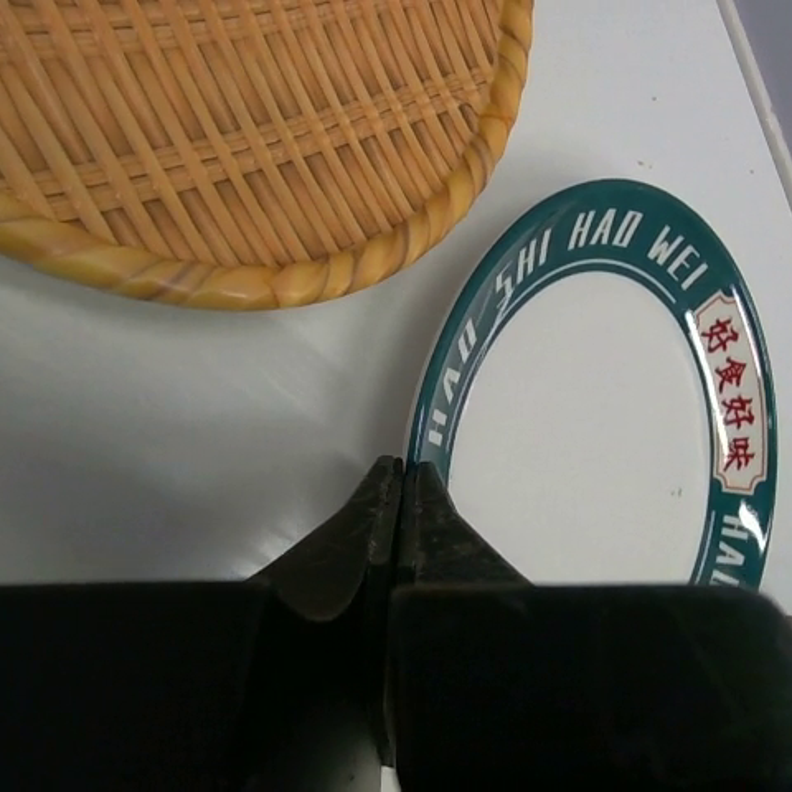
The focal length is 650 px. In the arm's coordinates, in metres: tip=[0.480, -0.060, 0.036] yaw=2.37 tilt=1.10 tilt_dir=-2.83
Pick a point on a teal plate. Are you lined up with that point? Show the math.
Teal plate: pixel (614, 226)
Spot straight below the gripper: (359, 471)
Error right in the image: about 0.095 m
Error up in the image: about 0.077 m
Image right, in the arm's axes = (cos(yaw), sin(yaw)) = (cos(2.37), sin(2.37)) = (-0.717, 0.697)
Image up, in the arm's axes = (-sin(yaw), cos(yaw)) = (-0.697, -0.717)
Move = error right * image right + error up * image up = 0.095 * (-0.717, 0.697) + 0.077 * (-0.697, -0.717) = (-0.122, 0.011) m
New position = tip + move = (0.480, -0.060) + (-0.122, 0.011) = (0.358, -0.049) m
Distance to move = sqrt((-0.122)^2 + 0.011^2) = 0.122 m
Lined up (within 0.02 m)? 0.122 >= 0.02, so no
